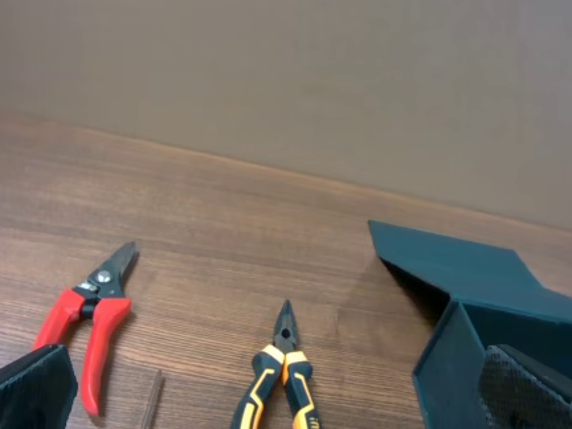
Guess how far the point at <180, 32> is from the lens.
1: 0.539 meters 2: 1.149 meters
1
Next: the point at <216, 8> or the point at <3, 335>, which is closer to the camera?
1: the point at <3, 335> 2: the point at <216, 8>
1
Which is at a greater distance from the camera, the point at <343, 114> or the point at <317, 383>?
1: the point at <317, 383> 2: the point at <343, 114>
2
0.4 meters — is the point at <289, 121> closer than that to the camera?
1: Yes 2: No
2
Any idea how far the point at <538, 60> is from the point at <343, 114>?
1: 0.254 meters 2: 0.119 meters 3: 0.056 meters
1
